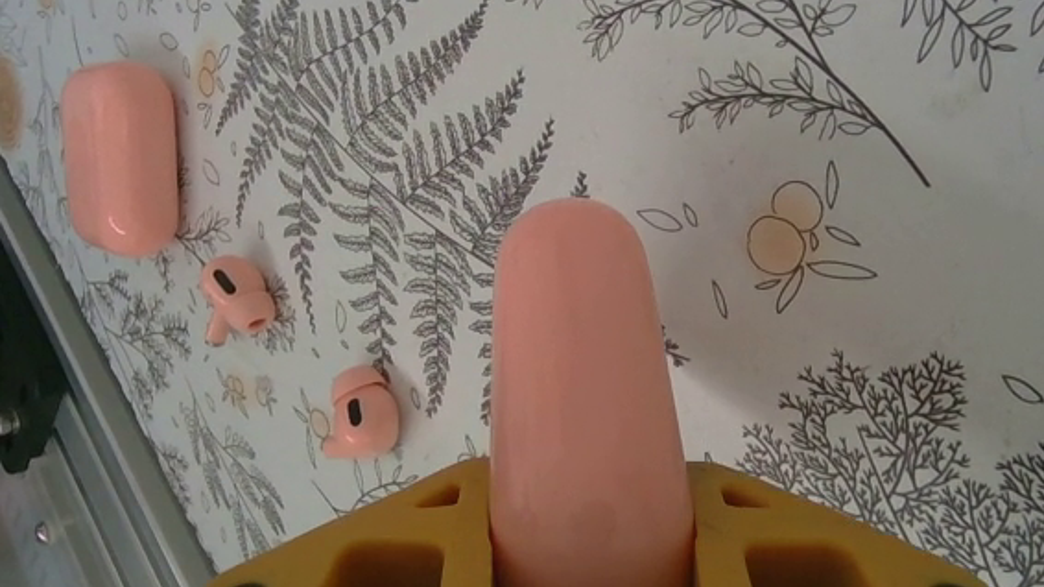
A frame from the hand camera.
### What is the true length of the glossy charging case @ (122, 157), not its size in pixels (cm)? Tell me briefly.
From one end to the other, the glossy charging case @ (122, 157) is roughly 5.8 centimetres.

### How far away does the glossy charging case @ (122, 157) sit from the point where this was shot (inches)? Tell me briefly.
Seen from the camera, the glossy charging case @ (122, 157) lies at a depth of 8.4 inches.

